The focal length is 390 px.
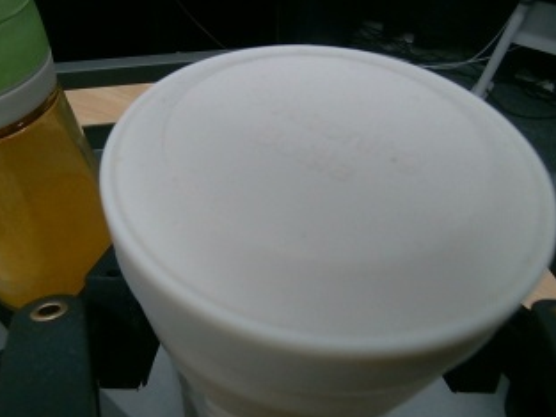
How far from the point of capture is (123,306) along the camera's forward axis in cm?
8.0

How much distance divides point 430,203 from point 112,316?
0.218ft

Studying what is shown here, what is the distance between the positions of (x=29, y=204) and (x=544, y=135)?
2.28 metres

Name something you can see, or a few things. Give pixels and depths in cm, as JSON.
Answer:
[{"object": "white-lidded jar", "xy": [327, 201], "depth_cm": 6.3}]

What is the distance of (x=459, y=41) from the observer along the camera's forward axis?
2.35m

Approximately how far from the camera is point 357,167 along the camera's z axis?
6.7cm

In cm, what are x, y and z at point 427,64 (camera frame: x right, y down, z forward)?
(87.0, -84.6, 232.9)

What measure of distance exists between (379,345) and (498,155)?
0.04 meters

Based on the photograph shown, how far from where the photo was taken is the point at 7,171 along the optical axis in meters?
0.11

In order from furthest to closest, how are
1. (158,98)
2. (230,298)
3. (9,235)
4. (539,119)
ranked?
(539,119) > (9,235) > (158,98) > (230,298)

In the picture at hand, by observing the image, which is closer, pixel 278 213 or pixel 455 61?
pixel 278 213

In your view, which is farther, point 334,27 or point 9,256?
point 334,27

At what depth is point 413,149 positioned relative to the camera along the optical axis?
0.07 meters

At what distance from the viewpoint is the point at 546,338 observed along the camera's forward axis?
0.07 meters

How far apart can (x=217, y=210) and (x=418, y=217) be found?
31mm

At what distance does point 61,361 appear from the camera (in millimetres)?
61

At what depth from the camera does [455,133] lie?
0.07 metres

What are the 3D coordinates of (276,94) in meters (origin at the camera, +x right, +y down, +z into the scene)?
(-0.001, -0.023, 0.078)
